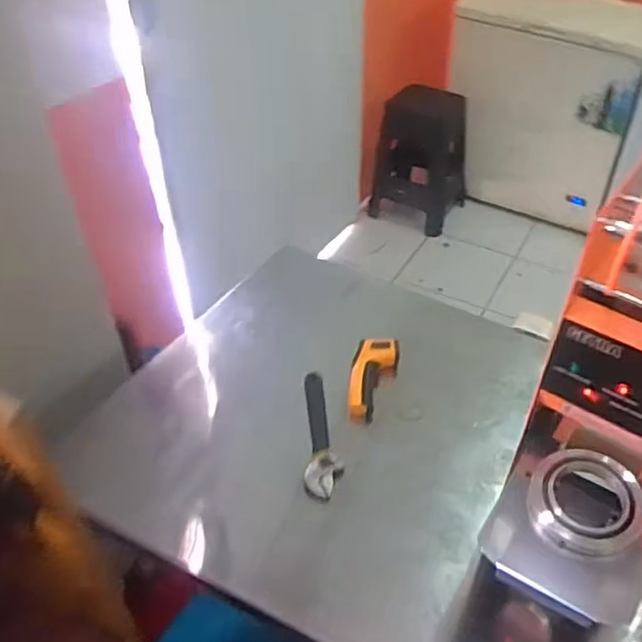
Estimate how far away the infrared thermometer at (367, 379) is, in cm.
105.6
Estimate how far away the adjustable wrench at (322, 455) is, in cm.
97.9
